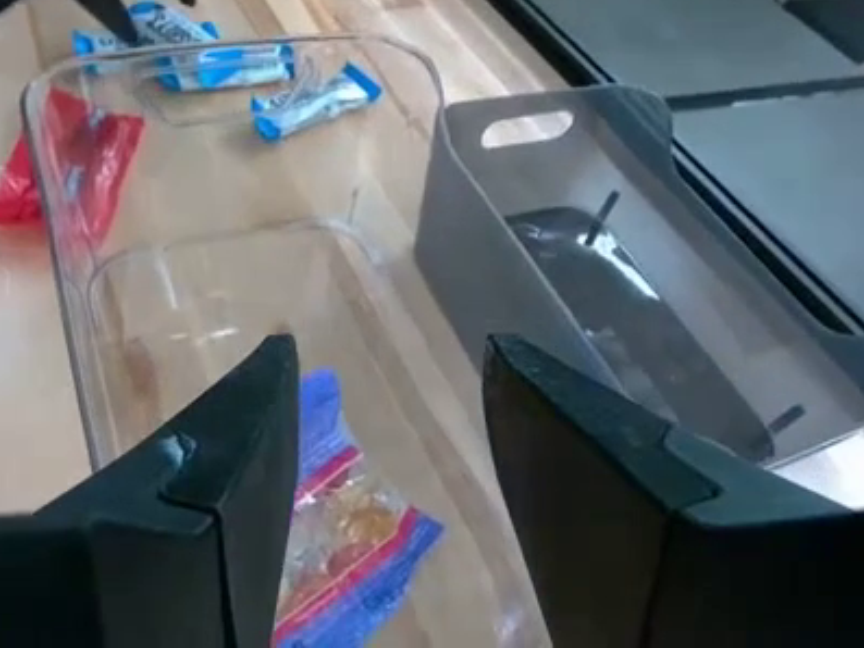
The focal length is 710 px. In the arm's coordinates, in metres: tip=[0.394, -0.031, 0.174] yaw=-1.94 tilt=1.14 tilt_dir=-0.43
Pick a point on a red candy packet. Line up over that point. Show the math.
Red candy packet: at (92, 135)
Where the gripper would land: below the picture
Gap right in the picture ≈ -0.131 m
Gap up in the picture ≈ 0.258 m
Picture right, in the arm's axes = (cos(yaw), sin(yaw)) = (cos(-1.94), sin(-1.94)) = (-0.361, -0.933)
Picture up, in the arm's axes = (-sin(yaw), cos(yaw)) = (0.933, -0.361)
Move = gap right × picture right + gap up × picture up = -0.131 × (-0.361, -0.933) + 0.258 × (0.933, -0.361) = (0.288, 0.029) m
Goal = tip + move = (0.394, -0.031) + (0.288, 0.029) = (0.682, -0.002) m
Distance to move = √(0.288² + 0.029²) = 0.289 m
Lined up before the move (within 0.02 m)? 0.289 ≥ 0.02, so no
